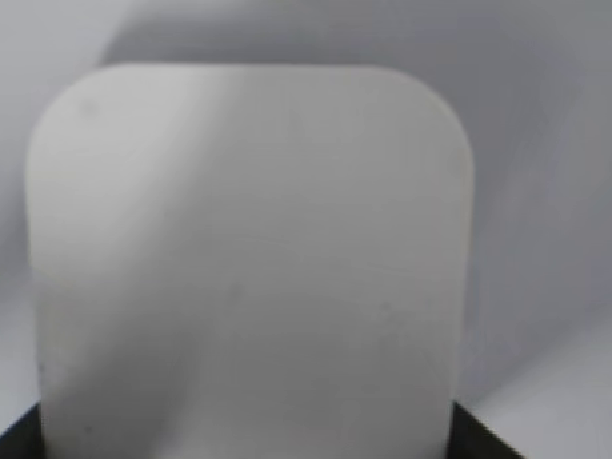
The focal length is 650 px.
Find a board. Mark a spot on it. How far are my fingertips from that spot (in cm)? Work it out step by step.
Where the fingertips would meet: pixel (240, 433), depth ≈ 12.1 cm
Board: pixel (248, 232), depth ≈ 9.2 cm
Ahead = object depth − fingertip depth = 9.2 − 12.1 = -2.9 cm
Right of the fingertips ≈ 0.1 cm
Down from the fingertips ≈ -3.4 cm
Distance = √(ahead² + right² + down²) = √((-2.9)² + 0.1² + (-3.4)²) = 4.5 cm
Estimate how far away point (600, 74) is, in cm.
12.4
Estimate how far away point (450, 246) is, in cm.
9.3
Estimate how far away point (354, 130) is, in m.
0.089
